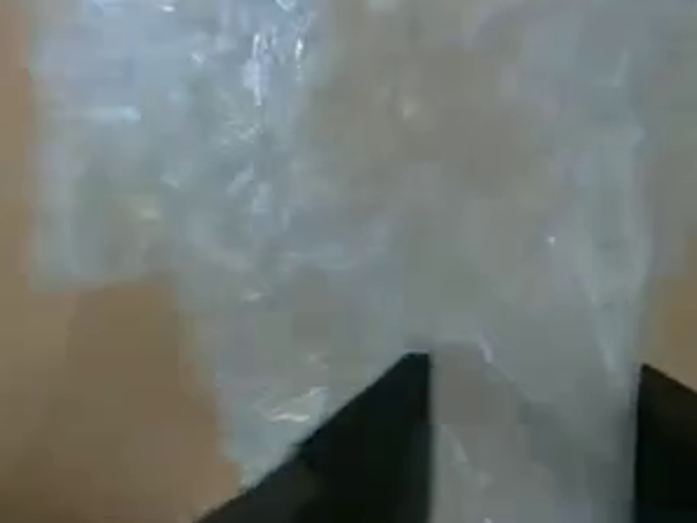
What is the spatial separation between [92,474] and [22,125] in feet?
0.30

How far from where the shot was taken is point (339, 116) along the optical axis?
0.18 m

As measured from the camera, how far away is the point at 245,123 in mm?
185

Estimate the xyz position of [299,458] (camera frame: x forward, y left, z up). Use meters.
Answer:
(0.073, 0.004, -0.019)

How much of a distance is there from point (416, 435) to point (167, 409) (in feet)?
0.43

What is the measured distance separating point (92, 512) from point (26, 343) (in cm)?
4.9

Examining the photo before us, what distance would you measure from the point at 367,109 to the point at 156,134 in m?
0.05

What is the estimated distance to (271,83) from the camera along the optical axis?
183 mm

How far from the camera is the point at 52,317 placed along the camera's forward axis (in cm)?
19.6

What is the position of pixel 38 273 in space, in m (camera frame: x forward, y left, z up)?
(0.195, 0.074, -0.003)

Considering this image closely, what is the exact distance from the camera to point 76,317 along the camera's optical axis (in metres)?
0.20

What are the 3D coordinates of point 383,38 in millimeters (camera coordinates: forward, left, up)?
(180, -9, 53)

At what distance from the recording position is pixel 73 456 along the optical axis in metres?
0.20

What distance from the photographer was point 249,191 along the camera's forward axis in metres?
0.19

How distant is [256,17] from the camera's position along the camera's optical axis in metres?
0.18

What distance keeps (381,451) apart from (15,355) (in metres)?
0.15

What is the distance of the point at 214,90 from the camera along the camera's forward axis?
184mm

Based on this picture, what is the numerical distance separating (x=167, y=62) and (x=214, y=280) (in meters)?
0.05
